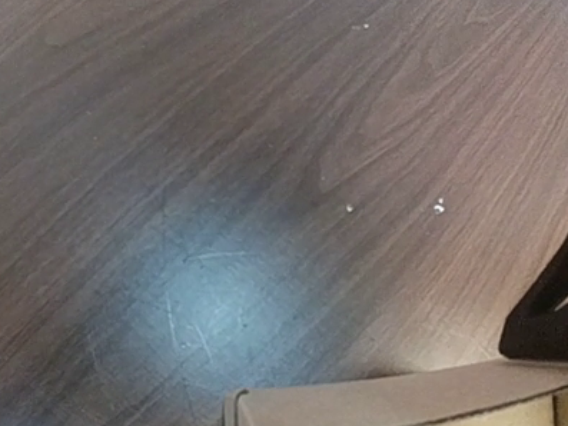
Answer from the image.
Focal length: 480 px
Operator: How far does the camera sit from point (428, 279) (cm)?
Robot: 26.0 centimeters
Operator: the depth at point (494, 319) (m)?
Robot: 0.259 meters
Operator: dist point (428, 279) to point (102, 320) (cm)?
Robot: 17.6 centimeters
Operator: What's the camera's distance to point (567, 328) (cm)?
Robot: 10.0 centimeters
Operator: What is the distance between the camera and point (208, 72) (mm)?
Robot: 287 millimeters
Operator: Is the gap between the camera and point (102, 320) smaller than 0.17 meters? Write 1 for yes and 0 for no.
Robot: 0
